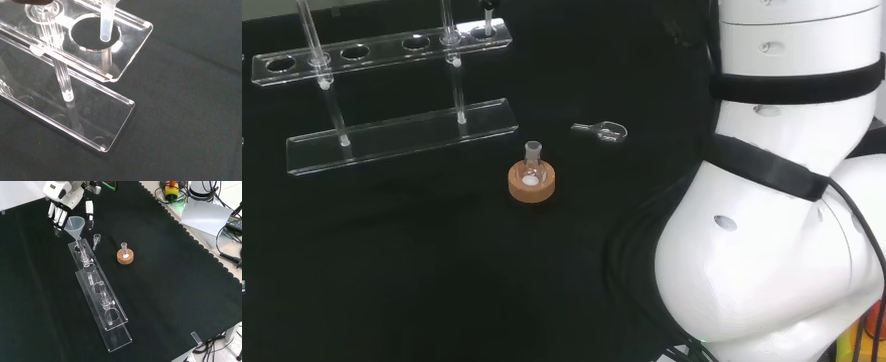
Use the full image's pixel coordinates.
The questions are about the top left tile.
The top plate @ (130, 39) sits 0.21 meters from the camera.
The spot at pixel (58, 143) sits 0.34 meters from the camera.
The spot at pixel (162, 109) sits 0.39 meters from the camera.
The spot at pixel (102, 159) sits 0.34 meters from the camera.
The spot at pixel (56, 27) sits 0.21 meters from the camera.
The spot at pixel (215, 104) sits 0.40 meters from the camera.
